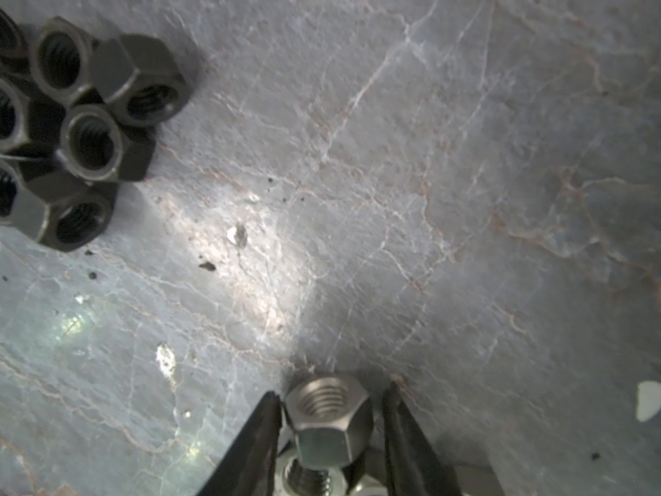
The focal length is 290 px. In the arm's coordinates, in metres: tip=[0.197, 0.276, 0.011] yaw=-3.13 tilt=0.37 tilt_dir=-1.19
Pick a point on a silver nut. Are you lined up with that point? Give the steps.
Silver nut: pixel (305, 487)
Going straight down, the gripper lands at: (325, 412)
Gap right in the picture ≈ -0.005 m
Gap up in the picture ≈ -0.021 m
Picture right, in the arm's axes = (cos(yaw), sin(yaw)) = (cos(-3.13), sin(-3.13)) = (-1.000, -0.012)
Picture up, in the arm's axes = (-sin(yaw), cos(yaw)) = (0.012, -1.000)
Move = gap right · picture right + gap up · picture up = -0.005 · (-1.000, -0.012) + (-0.021) · (0.012, -1.000) = (0.005, 0.021) m
New position = tip + move = (0.197, 0.276) + (0.005, 0.021) = (0.202, 0.297) m
Distance to move = √(0.005² + 0.021²) = 0.022 m
Lined up (within 0.02 m)? 0.022 ≥ 0.02, so no
